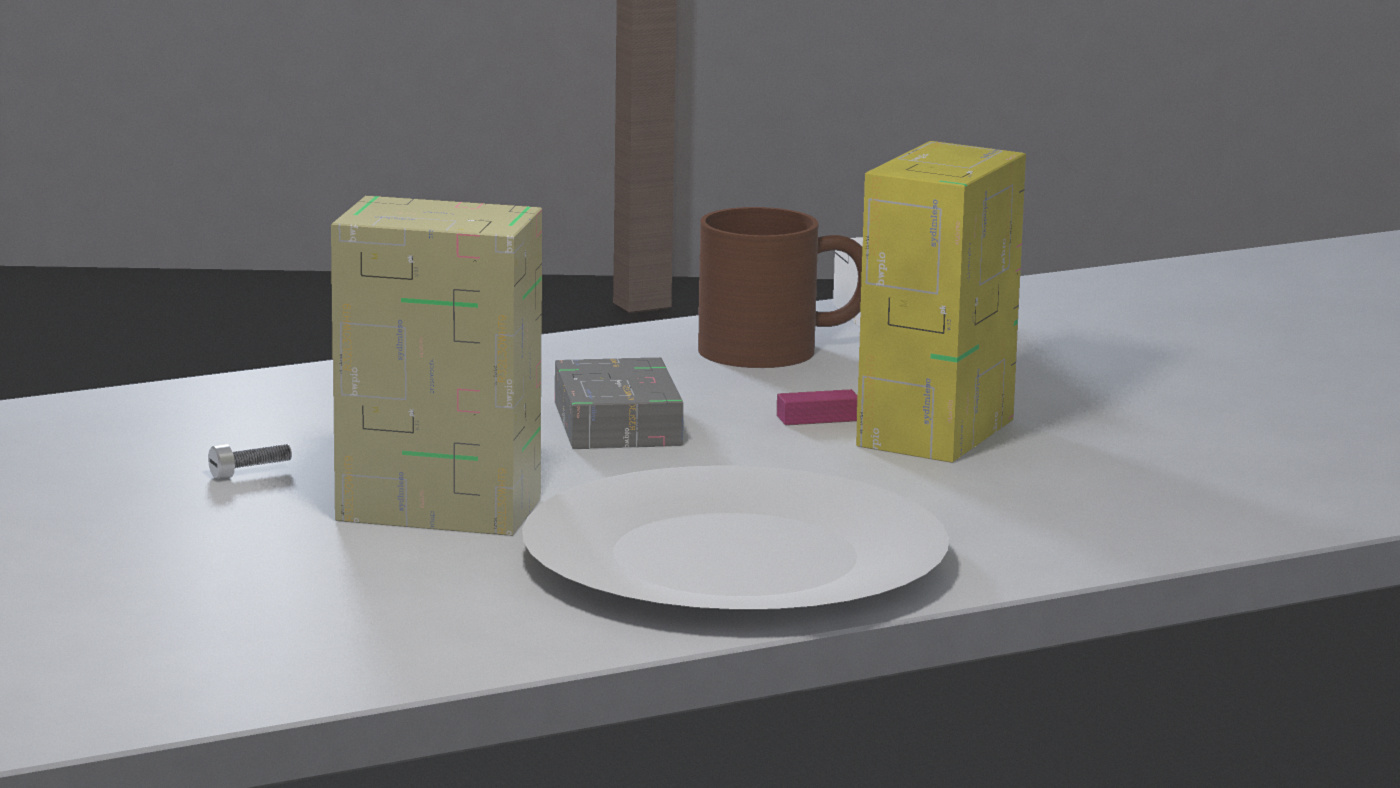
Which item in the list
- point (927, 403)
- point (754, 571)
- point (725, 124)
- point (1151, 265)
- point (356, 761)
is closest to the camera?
point (356, 761)

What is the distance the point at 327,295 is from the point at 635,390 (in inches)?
116.66

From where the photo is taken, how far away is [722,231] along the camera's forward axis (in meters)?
2.173

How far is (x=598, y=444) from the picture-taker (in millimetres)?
2027

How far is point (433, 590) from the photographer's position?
1801 mm

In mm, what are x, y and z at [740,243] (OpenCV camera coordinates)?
(25, -93, 2166)

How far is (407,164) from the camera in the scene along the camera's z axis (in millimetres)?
5044

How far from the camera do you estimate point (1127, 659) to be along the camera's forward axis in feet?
12.079

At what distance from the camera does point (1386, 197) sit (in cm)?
506.8

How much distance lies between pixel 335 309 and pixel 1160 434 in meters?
0.516

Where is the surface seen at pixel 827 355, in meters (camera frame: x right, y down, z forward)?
(0.081, -0.024, 2.217)

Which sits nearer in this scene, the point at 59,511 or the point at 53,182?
the point at 59,511

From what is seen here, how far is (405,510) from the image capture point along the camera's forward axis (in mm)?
1890

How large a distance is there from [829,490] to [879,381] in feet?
0.390

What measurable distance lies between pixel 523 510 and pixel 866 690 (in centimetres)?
172.2

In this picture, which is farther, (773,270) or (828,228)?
(828,228)

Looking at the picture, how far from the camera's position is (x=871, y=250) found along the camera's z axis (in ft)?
6.571
